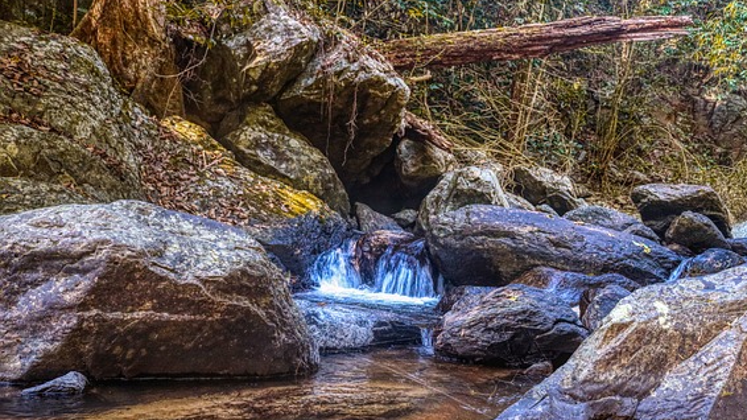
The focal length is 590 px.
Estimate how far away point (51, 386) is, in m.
2.963
